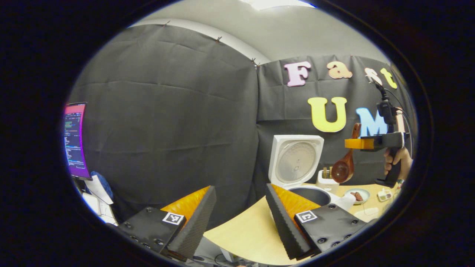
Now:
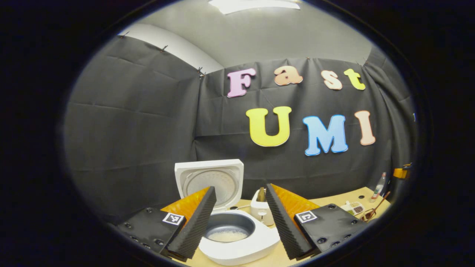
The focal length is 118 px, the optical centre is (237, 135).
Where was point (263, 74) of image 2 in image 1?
[318, 67]
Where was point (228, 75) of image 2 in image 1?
[285, 66]
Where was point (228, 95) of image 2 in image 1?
[288, 84]
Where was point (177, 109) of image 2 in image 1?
[241, 95]
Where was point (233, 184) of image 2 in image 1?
[313, 158]
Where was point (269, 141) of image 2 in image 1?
[328, 127]
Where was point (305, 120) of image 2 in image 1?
[357, 110]
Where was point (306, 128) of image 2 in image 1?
[358, 118]
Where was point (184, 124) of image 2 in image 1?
[248, 109]
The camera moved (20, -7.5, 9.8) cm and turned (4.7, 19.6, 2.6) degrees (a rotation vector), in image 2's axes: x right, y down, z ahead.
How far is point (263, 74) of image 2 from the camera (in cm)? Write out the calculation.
Match in image 1: (318, 67)
Lens distortion: too large to triangulate
Depth by eye ≈ 93.5 cm
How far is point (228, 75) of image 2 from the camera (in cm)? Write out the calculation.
Match in image 1: (285, 66)
Lens distortion: too large to triangulate
Depth by eye ≈ 109.2 cm
